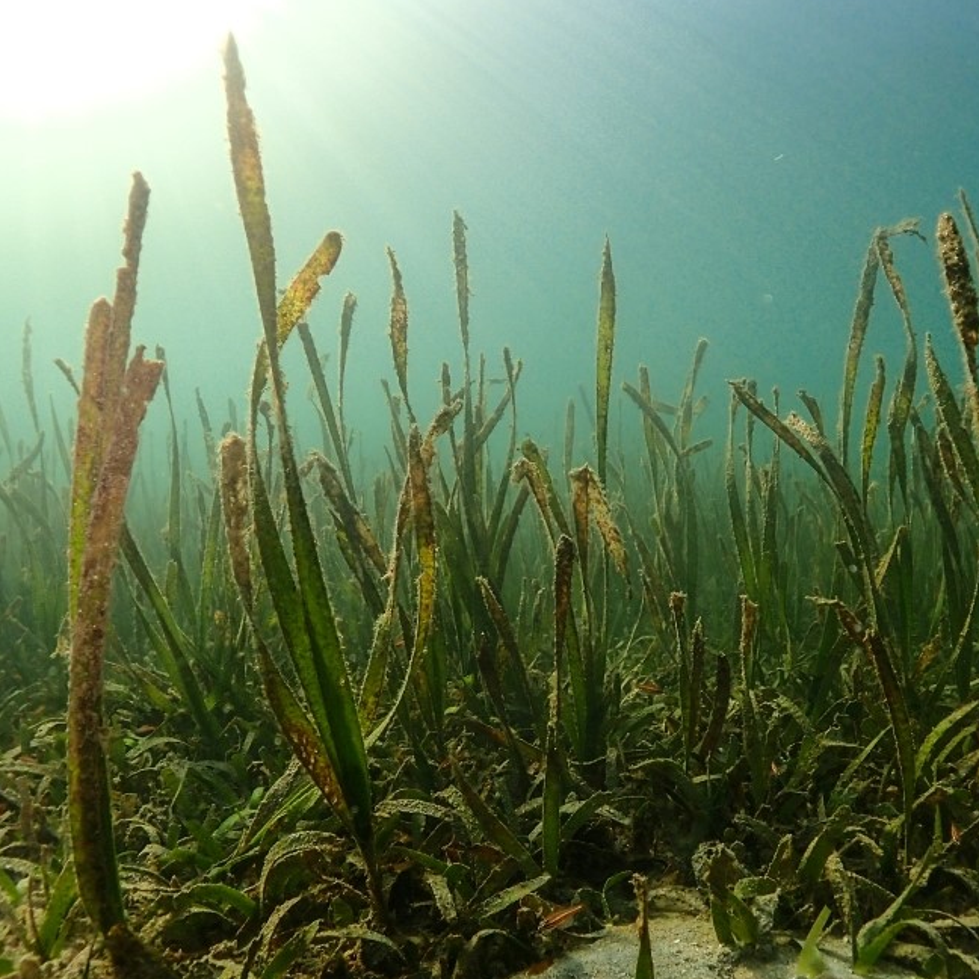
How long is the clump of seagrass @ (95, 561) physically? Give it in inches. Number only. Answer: 16.8
